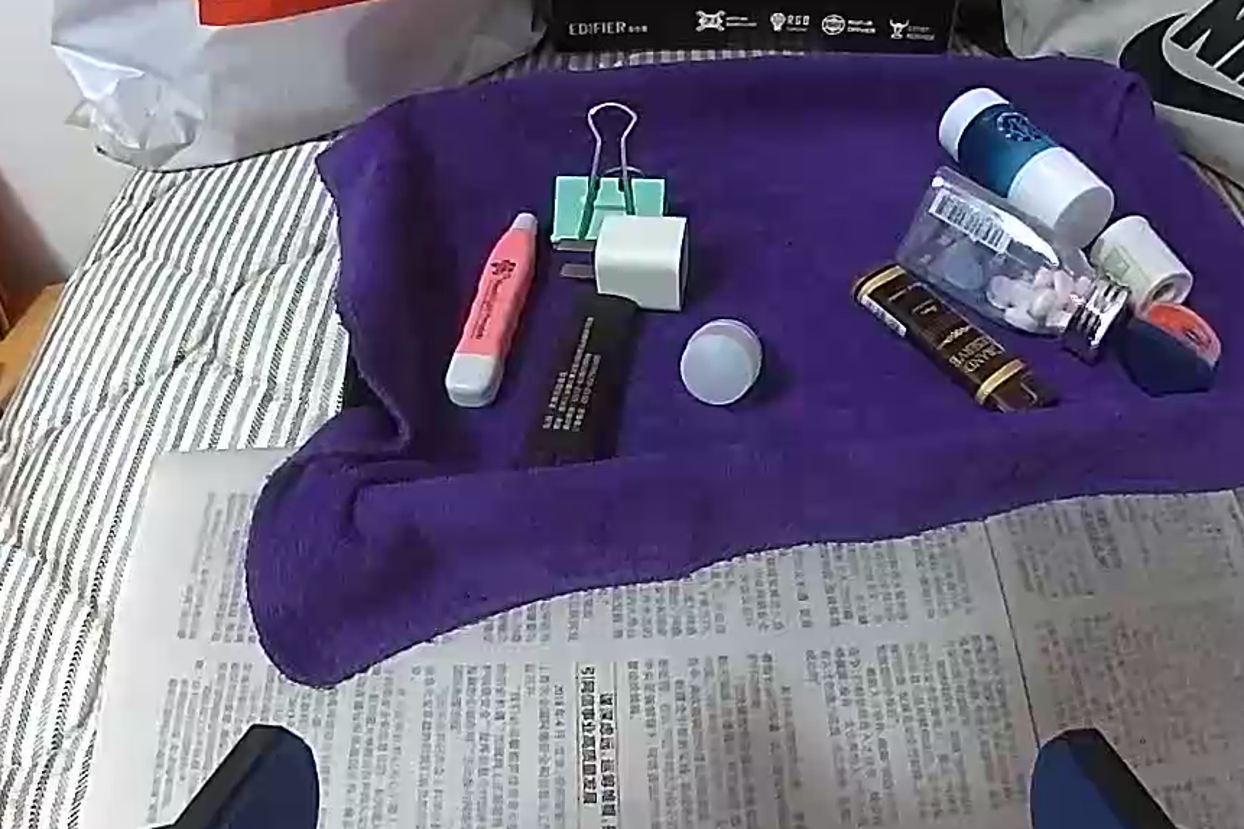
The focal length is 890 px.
If the pink highlighter near <491, 328> rolls and bumps the brown tube near <954, 335>, does the brown tube near <954, 335> get pushed left or right as the camera sees it?
right
If a grasp were aimed at the exact centre of this view, on which side of the blue-and-white bottle near <1023, 159> would the gripper close, right or left?
left
If the pink highlighter near <491, 328> were pushed straight toward the blue-and-white bottle near <1023, 159>, which way would it move from the camera's view, left or right?
right
